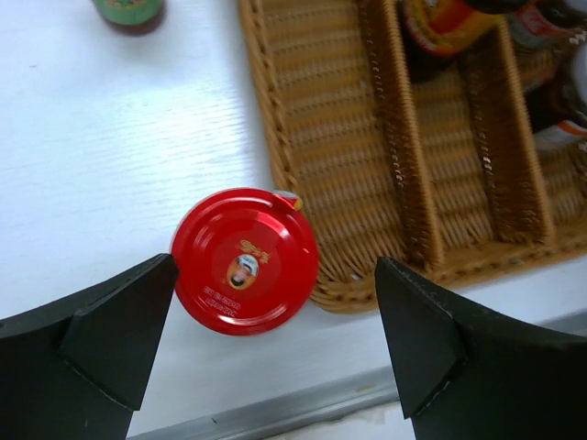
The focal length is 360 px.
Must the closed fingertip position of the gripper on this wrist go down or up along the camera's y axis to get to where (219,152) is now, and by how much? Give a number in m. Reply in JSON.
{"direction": "up", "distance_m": 0.073}

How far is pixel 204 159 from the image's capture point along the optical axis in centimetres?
28.6

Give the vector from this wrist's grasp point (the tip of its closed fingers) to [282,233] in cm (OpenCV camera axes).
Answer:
(0.3, -1.3, 0.7)

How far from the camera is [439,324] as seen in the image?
3.38 inches

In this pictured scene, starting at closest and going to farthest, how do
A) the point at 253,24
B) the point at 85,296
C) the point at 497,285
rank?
the point at 85,296 < the point at 253,24 < the point at 497,285

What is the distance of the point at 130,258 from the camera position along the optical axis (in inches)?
10.86

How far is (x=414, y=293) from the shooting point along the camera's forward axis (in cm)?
10.4

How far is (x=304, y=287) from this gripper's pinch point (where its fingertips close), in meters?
0.020

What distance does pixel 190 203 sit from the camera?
28.4 cm

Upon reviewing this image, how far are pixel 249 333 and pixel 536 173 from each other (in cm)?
23.9

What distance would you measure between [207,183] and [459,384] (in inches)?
9.50

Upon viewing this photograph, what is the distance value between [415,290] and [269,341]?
8.14 inches

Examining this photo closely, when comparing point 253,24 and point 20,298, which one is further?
point 20,298

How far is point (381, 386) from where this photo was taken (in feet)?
0.987

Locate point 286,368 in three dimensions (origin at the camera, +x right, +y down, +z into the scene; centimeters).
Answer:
(0.0, 11.7, 29.0)

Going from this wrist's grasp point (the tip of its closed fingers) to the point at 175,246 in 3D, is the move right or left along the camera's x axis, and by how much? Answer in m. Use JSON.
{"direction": "left", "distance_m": 0.042}

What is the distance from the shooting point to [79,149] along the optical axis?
0.273 meters

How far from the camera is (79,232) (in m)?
0.271

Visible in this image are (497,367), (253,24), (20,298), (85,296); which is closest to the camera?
(497,367)

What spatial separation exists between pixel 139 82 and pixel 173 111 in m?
0.034

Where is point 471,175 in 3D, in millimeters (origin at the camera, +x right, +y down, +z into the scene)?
(160, -41, 309)

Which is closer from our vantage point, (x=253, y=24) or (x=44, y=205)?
(x=253, y=24)

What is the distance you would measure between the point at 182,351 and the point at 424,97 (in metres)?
0.289

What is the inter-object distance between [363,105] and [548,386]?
275 mm

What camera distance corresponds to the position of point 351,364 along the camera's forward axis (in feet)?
0.978

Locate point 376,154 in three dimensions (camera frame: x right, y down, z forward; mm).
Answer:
(74, -57, 298)

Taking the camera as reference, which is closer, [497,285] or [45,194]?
[45,194]
